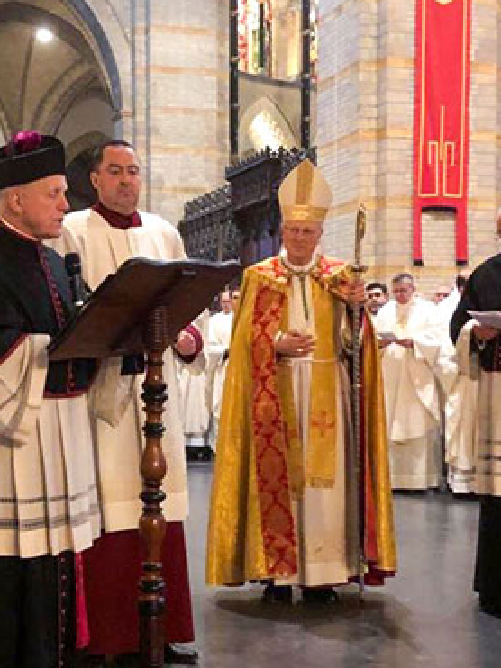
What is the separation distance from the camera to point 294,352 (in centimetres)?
493

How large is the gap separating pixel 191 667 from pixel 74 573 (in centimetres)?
76

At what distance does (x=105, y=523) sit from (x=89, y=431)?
0.37m

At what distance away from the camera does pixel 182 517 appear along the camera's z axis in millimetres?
4139

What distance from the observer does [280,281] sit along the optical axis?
519 cm

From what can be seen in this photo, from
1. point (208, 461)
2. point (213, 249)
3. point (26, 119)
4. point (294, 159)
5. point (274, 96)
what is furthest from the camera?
point (26, 119)

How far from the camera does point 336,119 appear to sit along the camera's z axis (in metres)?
12.6

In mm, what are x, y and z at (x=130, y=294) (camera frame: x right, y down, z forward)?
(-319, -105, 3003)

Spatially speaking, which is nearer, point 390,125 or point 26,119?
point 390,125

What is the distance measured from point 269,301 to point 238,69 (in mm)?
16656

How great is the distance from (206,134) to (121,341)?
16.2 m

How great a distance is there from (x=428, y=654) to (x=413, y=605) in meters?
0.79

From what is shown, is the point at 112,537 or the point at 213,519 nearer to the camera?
the point at 112,537

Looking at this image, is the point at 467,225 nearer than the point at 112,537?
No

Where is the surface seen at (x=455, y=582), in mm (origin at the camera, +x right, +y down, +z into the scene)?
(980, 1198, 5495)

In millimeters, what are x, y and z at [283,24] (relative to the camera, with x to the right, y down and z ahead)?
(642, -6213, 23299)

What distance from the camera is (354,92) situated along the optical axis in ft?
39.9

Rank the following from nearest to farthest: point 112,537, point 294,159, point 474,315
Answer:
point 112,537 < point 474,315 < point 294,159

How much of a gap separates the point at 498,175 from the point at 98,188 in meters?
8.78

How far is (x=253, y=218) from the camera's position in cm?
1534

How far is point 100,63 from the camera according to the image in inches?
796

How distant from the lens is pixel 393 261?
11.8 meters

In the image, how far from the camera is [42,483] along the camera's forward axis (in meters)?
3.33
